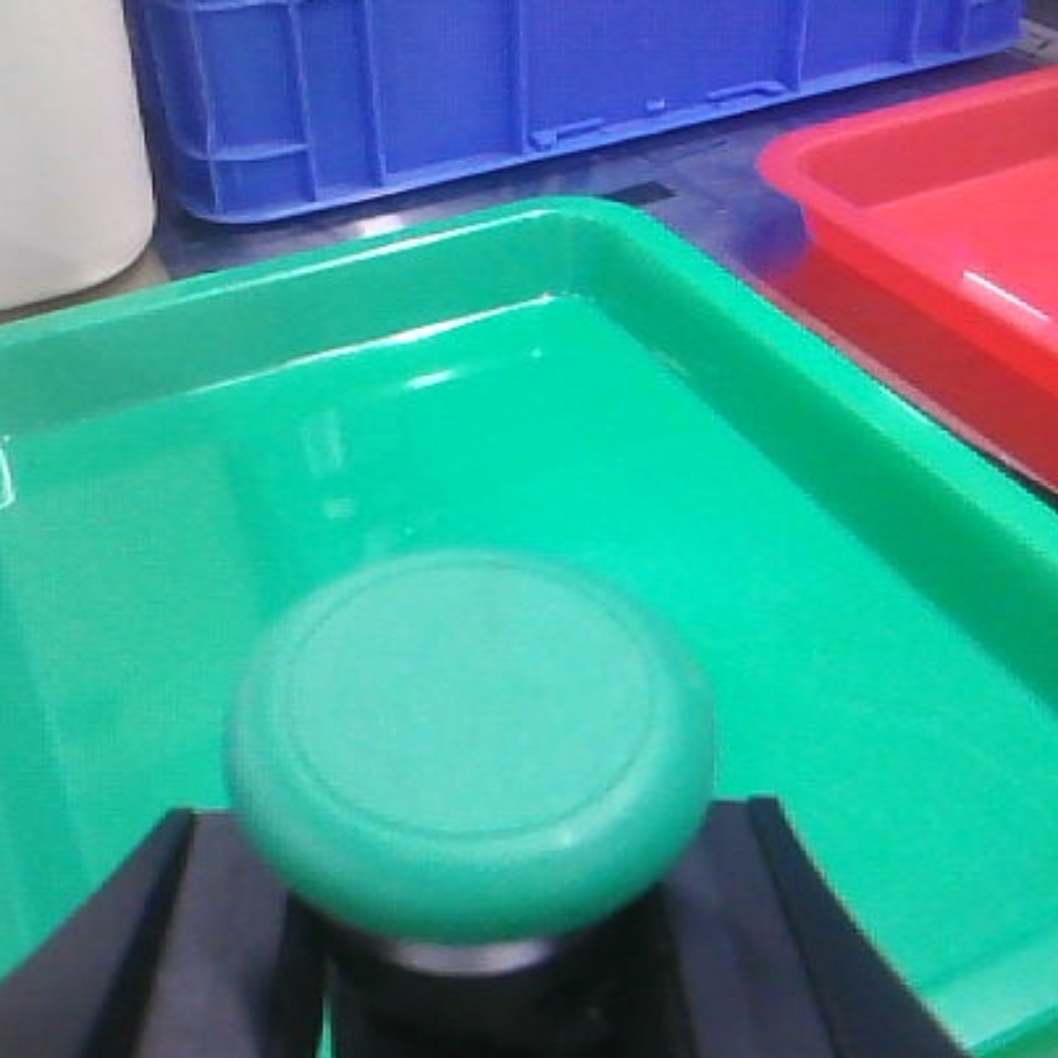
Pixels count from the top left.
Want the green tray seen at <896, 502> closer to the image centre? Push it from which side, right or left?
Right
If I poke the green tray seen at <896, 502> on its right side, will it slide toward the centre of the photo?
Yes
